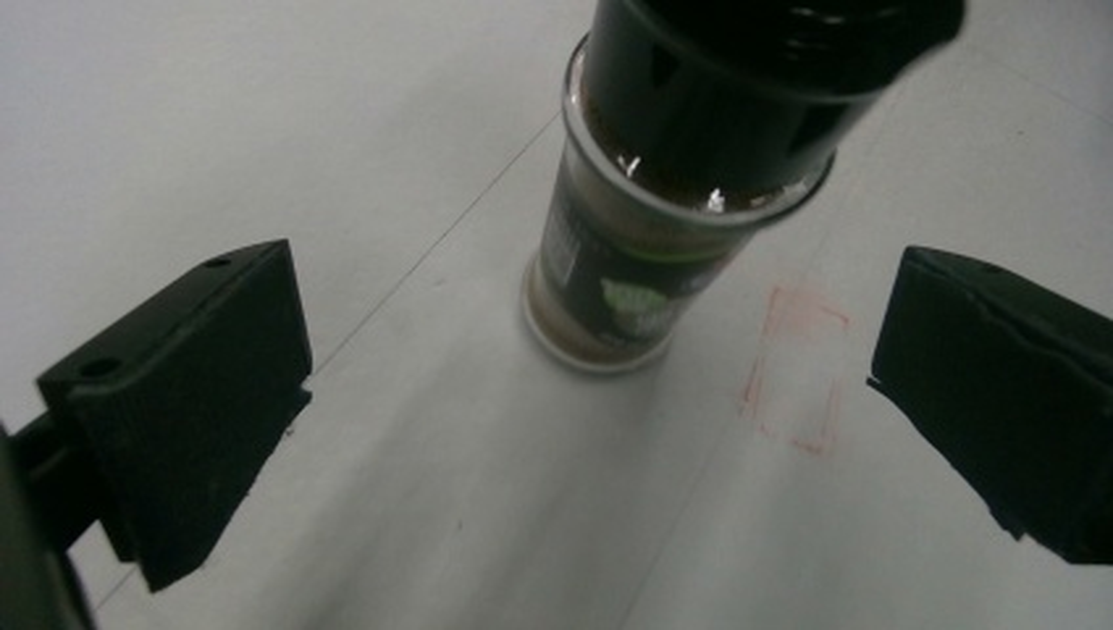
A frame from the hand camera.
### Suppose the left side of the image were blacked out. Would the faint red rectangle be hidden?
no

### If a person looks straight into the lens, is the faint red rectangle on their right side relative to the jar?
no

### If you ran a tape measure from the lens to each object, which of the faint red rectangle or the jar would give the smaller reading?
the jar

### If a portrait-mode effect kept the foreground crisp and blurred the background, which of the faint red rectangle or the jar would end up blurrier?
the faint red rectangle

### With image rows numbered from the top starting at zero, is the row number of the jar smaller than that of the faint red rectangle?
yes

